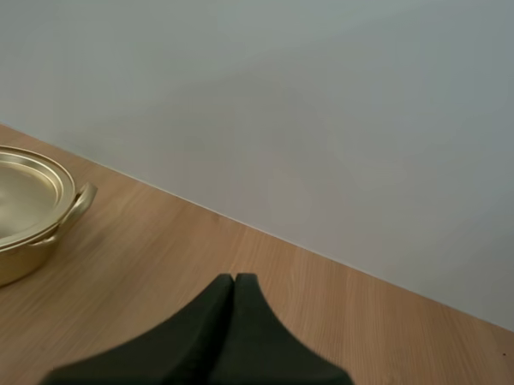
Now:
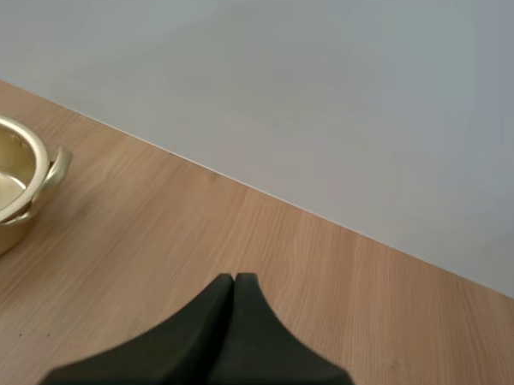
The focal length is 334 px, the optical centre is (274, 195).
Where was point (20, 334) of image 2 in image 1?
[42, 348]
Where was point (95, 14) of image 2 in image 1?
[123, 79]
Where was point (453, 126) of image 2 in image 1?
[420, 162]
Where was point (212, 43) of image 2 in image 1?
[221, 100]
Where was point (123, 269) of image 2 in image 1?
[137, 292]
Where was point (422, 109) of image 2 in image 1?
[394, 150]
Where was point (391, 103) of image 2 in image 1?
[369, 146]
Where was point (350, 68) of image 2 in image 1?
[334, 118]
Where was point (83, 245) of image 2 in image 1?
[100, 272]
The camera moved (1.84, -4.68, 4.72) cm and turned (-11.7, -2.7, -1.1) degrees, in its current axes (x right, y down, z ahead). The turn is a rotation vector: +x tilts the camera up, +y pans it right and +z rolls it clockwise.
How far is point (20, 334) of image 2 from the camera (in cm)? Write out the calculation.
Match in image 1: (42, 348)
Lens distortion: small
Corrected for the turn = (42, 348) rotated by (11.7, 2.7, 1.1) degrees = (77, 265)
Disparity in y = 265 - 334 = -69 px
Pixels from centre = 265 - 195 = 70 px
Depth = (focal length * move down - pixels from centre * move ahead) / disparity = (334 * (-4.68) - 70 * 4.72) / (-69) = (-1563.12 - 330.4) / (-69) = -1893.52 / (-69) = 27.4 cm
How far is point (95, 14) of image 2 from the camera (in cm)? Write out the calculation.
Match in image 1: (123, 79)
Lens distortion: small
Corrected for the turn = (123, 79) rotated by (11.7, 2.7, 1.1) degrees = (131, -4)
Disparity in x = 131 - 95 = 36 px
Pixels from centre = 131 - 274 = -143 px
Depth = (focal length * move right - pixels from centre * move ahead) / disparity = (334 * 1.84 - (-143) * 4.72) / 36 = (614.56 - (-674.96)) / 36 = 1289.52 / 36 = 35.8 cm
